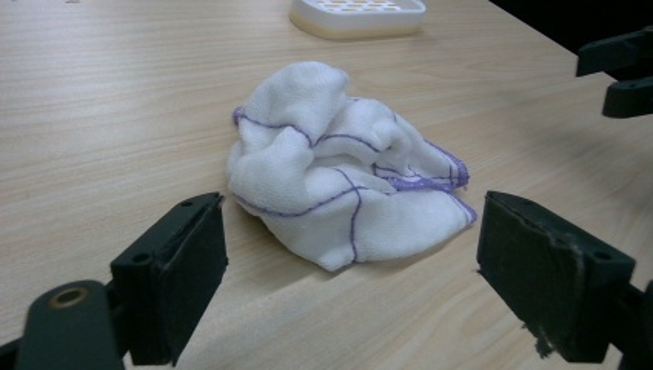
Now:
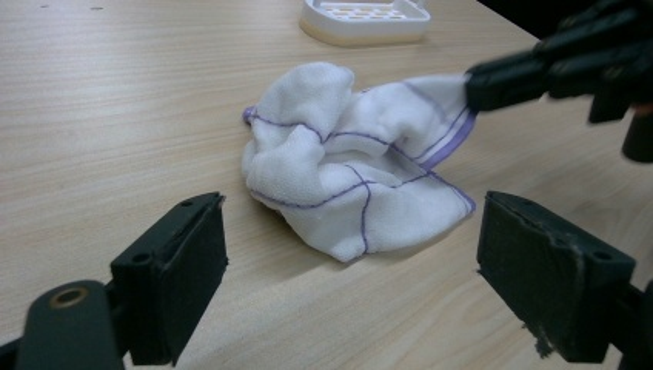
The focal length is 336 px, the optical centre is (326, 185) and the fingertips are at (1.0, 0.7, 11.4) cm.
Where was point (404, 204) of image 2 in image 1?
[397, 212]
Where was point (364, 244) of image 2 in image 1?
[353, 252]
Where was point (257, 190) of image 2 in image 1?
[239, 195]
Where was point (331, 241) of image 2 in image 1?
[319, 250]
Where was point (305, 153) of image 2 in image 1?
[292, 157]
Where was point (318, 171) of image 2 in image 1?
[304, 177]
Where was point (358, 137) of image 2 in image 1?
[349, 141]
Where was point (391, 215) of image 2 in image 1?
[384, 223]
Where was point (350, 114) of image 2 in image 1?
[342, 117]
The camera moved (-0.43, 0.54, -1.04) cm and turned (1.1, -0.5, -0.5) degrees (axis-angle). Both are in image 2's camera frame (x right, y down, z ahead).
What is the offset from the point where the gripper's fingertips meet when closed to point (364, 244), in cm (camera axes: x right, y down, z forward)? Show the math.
Same point in image 1: (353, 252)
Lens distortion: small
With the camera's turn undone = (353, 252) rotated by (-1.1, 0.5, 0.5) degrees = (355, 259)
Disparity in y = 259 - 244 = 15 px
Pixels from centre = 259 - 185 = 74 px
Depth = (focal length * move down - pixels from centre * move ahead) / disparity = (336 * 0.54 - 74 * (-1.04)) / 15 = (181.44 - (-76.96)) / 15 = 258.4 / 15 = 17.2 cm
Right of the camera = (x - centre x) * depth / focal length = (364 - 326) * 17.2 / 336 = 1.9 cm
Down from the camera = (y - centre y) * depth / focal length = (244 - 185) * 17.2 / 336 = 3.0 cm
Offset = (right, down, depth) - fingertips = (1.9, 3.0, 17.2) - (1.0, 0.7, 11.4) = (0.9, 2.3, 5.8) cm
Would closing now pinch that exact spot? no
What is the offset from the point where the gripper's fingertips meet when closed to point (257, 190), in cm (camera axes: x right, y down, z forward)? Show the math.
Same point in image 1: (239, 195)
Lens distortion: small
With the camera's turn undone = (239, 195) rotated by (-1.1, 0.5, 0.5) degrees = (242, 201)
Disparity in x = 242 - 257 = -15 px
Pixels from centre = 242 - 326 = -84 px
Depth = (focal length * move right - pixels from centre * move ahead) / disparity = (336 * (-0.43) - (-84) * (-1.04)) / (-15) = (-144.48 - 87.36) / (-15) = -231.84 / (-15) = 15.5 cm
Right of the camera = (x - centre x) * depth / focal length = (257 - 326) * 15.5 / 336 = -3.2 cm
Down from the camera = (y - centre y) * depth / focal length = (190 - 185) * 15.5 / 336 = 0.2 cm
Offset = (right, down, depth) - fingertips = (-3.2, 0.2, 15.5) - (1.0, 0.7, 11.4) = (-4.2, -0.5, 4.1) cm
Would closing now pinch that exact spot? no
